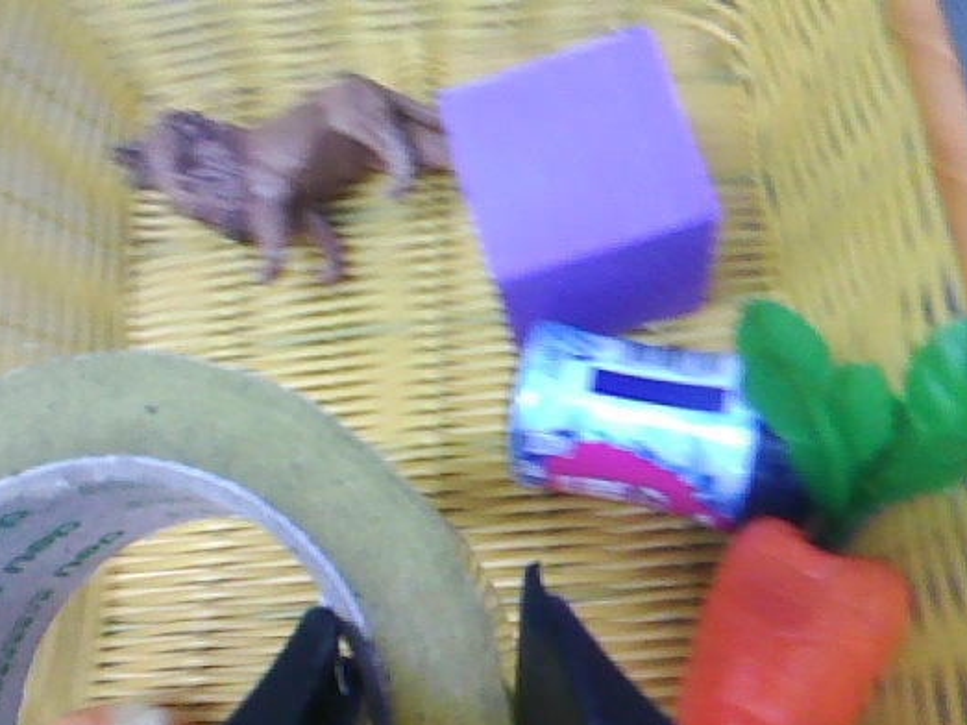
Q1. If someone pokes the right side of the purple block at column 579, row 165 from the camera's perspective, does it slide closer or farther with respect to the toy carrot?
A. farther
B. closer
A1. A.

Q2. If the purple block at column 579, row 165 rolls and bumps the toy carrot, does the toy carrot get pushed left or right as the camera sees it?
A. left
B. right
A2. B.

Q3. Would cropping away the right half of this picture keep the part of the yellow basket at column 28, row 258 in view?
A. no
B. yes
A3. B.

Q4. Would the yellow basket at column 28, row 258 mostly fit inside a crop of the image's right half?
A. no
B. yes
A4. A.

